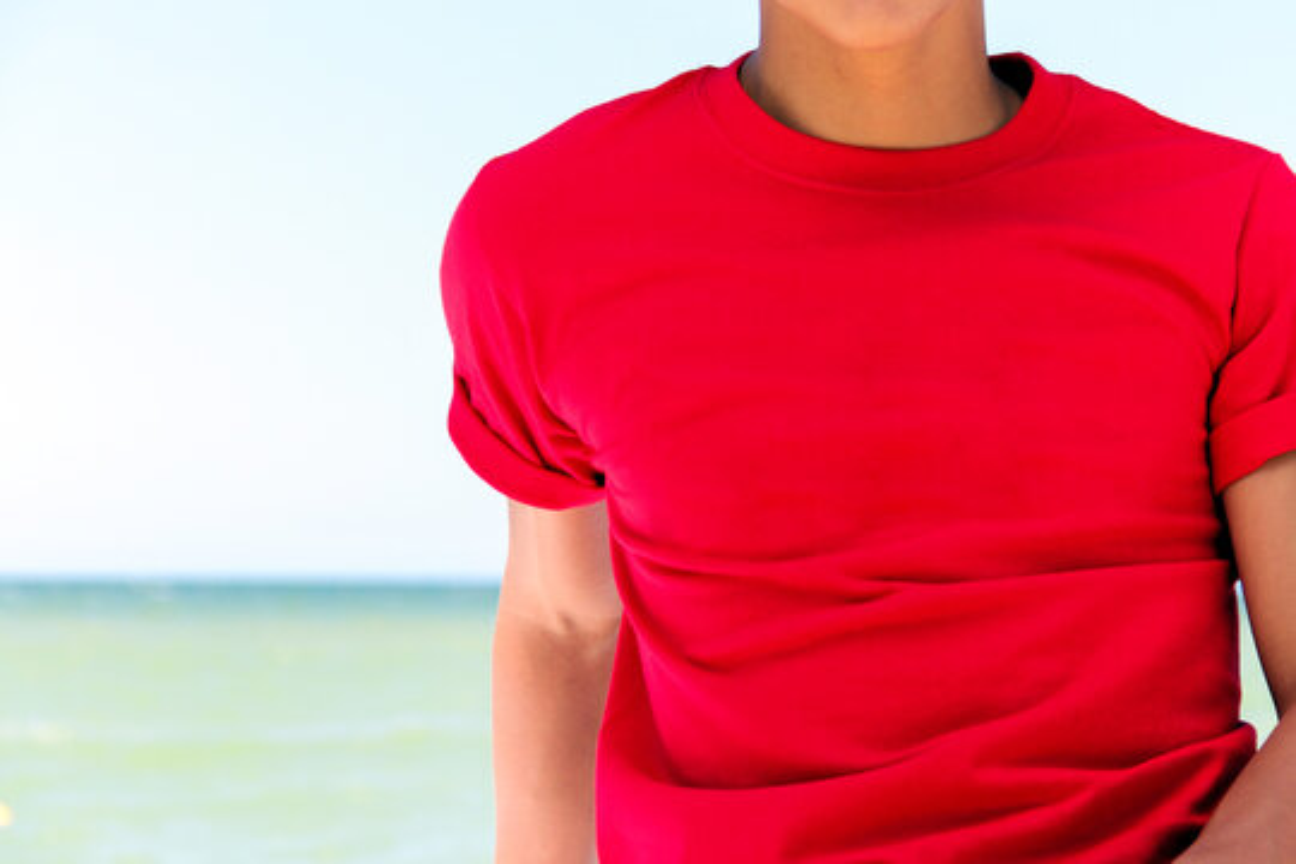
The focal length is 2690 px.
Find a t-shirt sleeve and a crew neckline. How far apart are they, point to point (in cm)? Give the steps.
T-shirt sleeve: at (502, 368), depth ≈ 148.7 cm
Crew neckline: at (884, 159), depth ≈ 139.4 cm
Offset in the image plane ≈ 22.9 cm
Depth offset = 148.7 − 139.4 = 9.3 cm
Straight-line distance = √(offset in the image plane² + depth offset²) = √(22.9² + 9.3²) = 24.7 cm
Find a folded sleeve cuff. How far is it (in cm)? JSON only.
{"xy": [512, 462], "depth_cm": 152.1}
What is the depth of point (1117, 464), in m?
1.342
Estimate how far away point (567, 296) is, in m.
1.426
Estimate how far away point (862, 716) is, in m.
1.340
